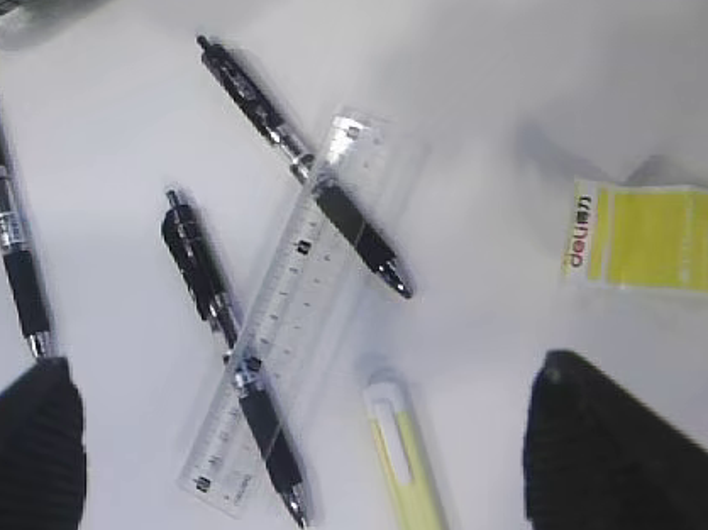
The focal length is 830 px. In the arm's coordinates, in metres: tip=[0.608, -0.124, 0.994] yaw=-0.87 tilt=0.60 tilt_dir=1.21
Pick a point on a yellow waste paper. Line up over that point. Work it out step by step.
Yellow waste paper: pixel (688, 239)
Where the gripper would land: (457, 312)
Offset right in the image ~ 0.080 m
Offset up in the image ~ 0.027 m
Image right, in the arm's axes = (cos(yaw), sin(yaw)) = (cos(-0.87), sin(-0.87)) = (0.645, -0.764)
Image up, in the arm's axes = (-sin(yaw), cos(yaw)) = (0.764, 0.645)
Move = offset right * image right + offset up * image up = 0.080 * (0.645, -0.764) + 0.027 * (0.764, 0.645) = (0.072, -0.044) m
Goal = tip + move = (0.608, -0.124) + (0.072, -0.044) = (0.680, -0.168) m
Length of the move = sqrt(0.072**2 + (-0.044)**2) = 0.084 m
Already lined up (within 0.02 m)? 0.084 >= 0.02, so no
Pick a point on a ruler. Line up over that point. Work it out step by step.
Ruler: pixel (312, 261)
Where the gripper would land: (457, 312)
Offset right in the image ~ -0.059 m
Offset up in the image ~ 0.021 m
Image right, in the arm's axes = (cos(yaw), sin(yaw)) = (cos(-0.87), sin(-0.87)) = (0.645, -0.764)
Image up, in the arm's axes = (-sin(yaw), cos(yaw)) = (0.764, 0.645)
Move = offset right * image right + offset up * image up = -0.059 * (0.645, -0.764) + 0.021 * (0.764, 0.645) = (-0.022, 0.059) m
Goal = tip + move = (0.608, -0.124) + (-0.022, 0.059) = (0.586, -0.065) m
Length of the move = sqrt((-0.022)**2 + 0.059**2) = 0.063 m
Already lined up (within 0.02 m)? 0.063 >= 0.02, so no
